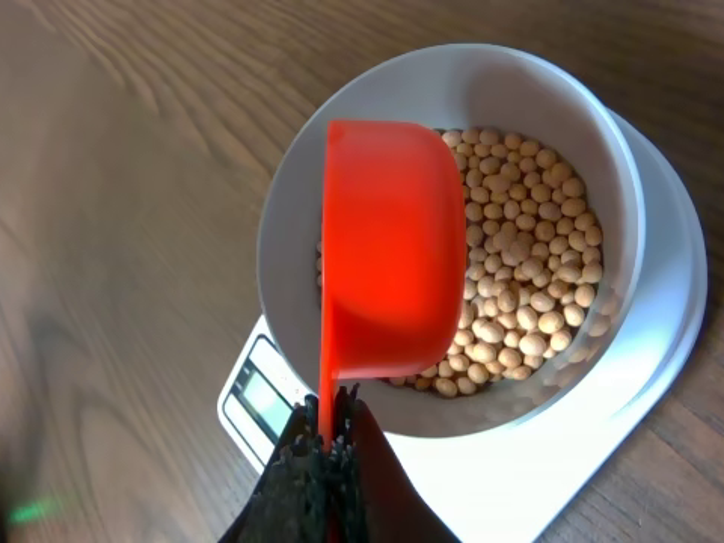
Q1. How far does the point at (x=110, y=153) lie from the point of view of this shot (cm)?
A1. Somewhere near 38.1cm.

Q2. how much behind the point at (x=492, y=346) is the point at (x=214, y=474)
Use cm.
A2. Just about 11.7cm.

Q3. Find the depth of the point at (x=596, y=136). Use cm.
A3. I'd estimate 13.5cm.

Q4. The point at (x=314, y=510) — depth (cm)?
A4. Estimated at 6.0cm.

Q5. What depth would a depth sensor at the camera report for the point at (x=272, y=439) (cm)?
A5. Approximately 24.3cm.

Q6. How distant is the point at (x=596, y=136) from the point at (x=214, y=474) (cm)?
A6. 26.0cm or so.

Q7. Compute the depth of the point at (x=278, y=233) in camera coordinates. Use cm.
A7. Close to 18.2cm.

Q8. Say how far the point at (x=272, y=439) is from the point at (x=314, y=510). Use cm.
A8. Close to 19.6cm.

